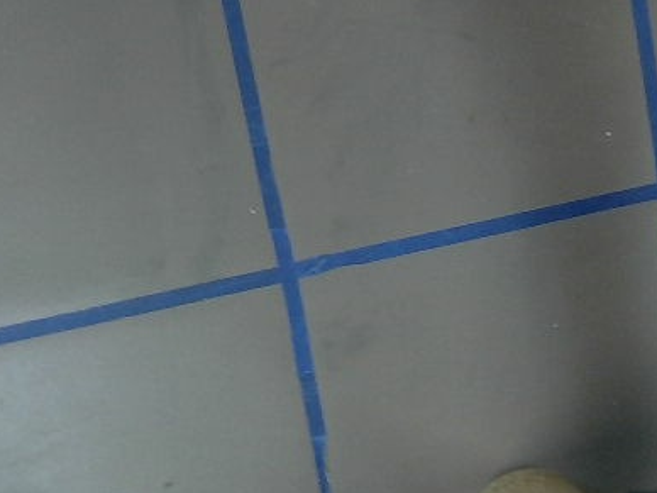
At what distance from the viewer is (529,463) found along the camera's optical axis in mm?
495

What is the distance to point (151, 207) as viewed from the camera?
44.5 centimetres

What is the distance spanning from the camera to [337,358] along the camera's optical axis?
1.543 ft

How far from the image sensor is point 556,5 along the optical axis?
0.460 m

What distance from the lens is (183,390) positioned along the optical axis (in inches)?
18.14

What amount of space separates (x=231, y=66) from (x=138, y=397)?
0.197 metres

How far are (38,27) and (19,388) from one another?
203mm

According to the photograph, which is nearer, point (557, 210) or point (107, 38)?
point (107, 38)

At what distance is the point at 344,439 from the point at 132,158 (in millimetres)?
208

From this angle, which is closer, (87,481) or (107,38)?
(107,38)

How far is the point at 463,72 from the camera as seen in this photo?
45.8 centimetres

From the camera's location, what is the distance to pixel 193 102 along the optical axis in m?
0.441

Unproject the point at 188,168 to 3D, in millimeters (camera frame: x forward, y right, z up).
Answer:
(445, -79, 44)

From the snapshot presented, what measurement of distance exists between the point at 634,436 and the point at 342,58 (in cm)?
29.7

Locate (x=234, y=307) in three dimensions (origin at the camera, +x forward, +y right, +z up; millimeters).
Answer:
(458, -55, -35)

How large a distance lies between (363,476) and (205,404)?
106mm

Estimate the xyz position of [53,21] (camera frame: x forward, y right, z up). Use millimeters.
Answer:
(426, -150, 123)

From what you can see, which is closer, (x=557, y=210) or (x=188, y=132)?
(x=188, y=132)

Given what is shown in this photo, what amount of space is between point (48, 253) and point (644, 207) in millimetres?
354

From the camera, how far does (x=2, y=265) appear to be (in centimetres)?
43.9

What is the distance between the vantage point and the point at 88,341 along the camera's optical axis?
0.450 metres
